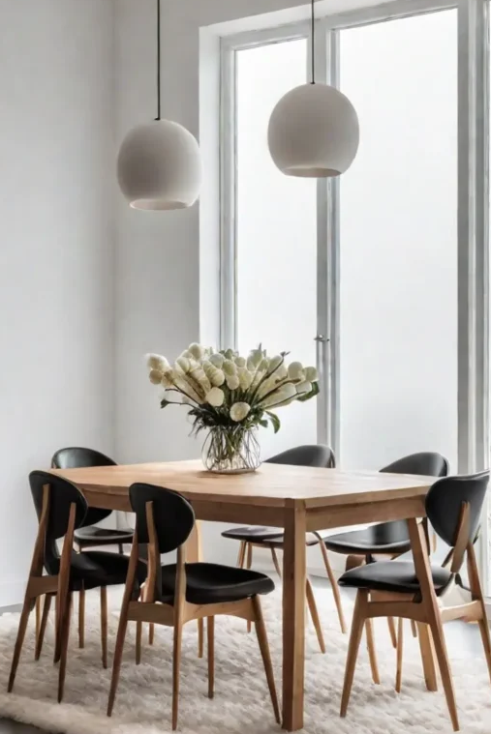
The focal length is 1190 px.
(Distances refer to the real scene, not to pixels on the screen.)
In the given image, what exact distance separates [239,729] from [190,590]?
0.44m

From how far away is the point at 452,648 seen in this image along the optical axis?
4.89 metres

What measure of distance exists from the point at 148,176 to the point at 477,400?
207cm

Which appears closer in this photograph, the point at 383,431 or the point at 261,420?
the point at 261,420

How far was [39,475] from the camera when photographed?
4221 mm

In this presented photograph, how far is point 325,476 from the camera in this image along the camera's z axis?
4428mm

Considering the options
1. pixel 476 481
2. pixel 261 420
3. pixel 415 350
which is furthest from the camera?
pixel 415 350

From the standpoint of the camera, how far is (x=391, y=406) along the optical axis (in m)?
6.02

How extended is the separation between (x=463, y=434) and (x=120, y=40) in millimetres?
3053

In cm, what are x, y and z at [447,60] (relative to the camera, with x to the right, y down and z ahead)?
(99, -150, 579)

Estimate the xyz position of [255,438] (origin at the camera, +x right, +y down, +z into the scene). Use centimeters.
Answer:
(4, 28, 460)

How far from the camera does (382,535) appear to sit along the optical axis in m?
4.86

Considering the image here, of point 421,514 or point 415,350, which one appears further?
point 415,350

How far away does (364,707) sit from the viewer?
3852mm

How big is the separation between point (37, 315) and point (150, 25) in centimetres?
178

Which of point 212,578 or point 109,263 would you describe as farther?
point 109,263

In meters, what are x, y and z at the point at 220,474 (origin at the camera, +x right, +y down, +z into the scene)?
(-0.10, 0.41, 4.56)

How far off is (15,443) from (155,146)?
7.58 feet

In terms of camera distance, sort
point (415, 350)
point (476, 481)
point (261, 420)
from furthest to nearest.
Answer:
1. point (415, 350)
2. point (261, 420)
3. point (476, 481)

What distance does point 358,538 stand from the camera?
4902 mm

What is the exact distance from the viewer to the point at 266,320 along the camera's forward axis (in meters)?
6.59

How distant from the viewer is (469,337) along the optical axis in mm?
5619

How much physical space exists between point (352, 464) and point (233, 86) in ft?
7.34
